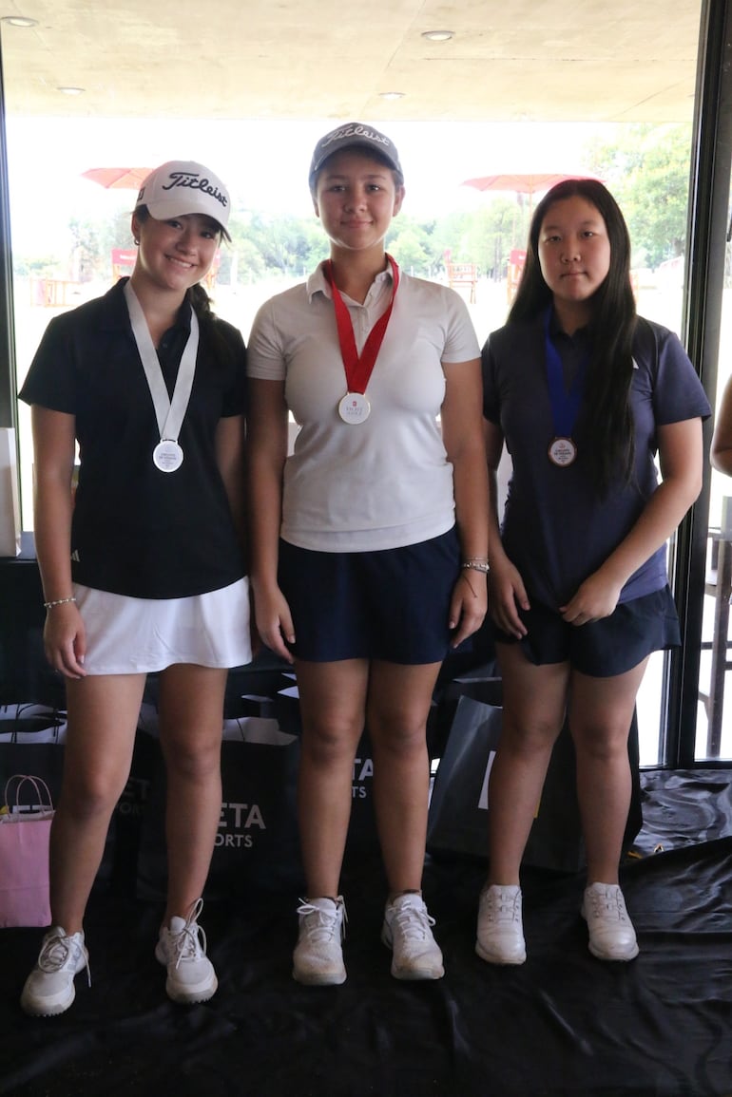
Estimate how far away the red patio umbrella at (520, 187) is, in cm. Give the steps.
Edges: (462, 182), (594, 178)
Real size ~ 38.8 cm
Size in pixels = sqrt((594 - 462)**2 + (182 - 178)**2) = 132 px
Focal length ~ 920 px
Depth = focal length * real size / size in pixels = 920 * 38.8 / 132 = 270.4 cm
